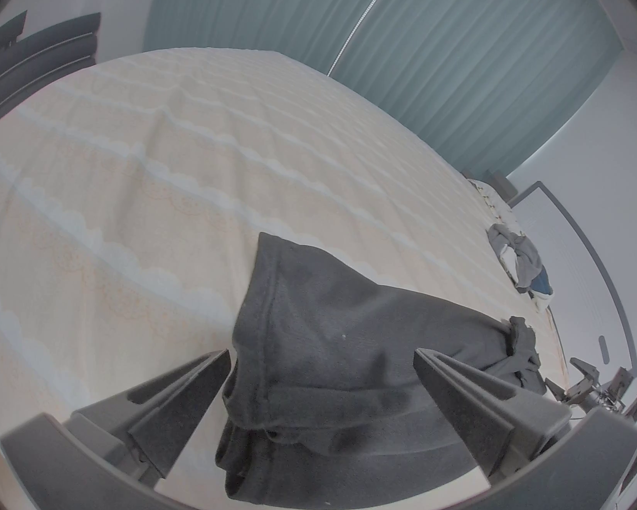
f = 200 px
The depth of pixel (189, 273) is 107 millimeters.
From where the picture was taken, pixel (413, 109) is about 1169 millimeters away.
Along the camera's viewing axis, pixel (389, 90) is 1103 millimeters out.
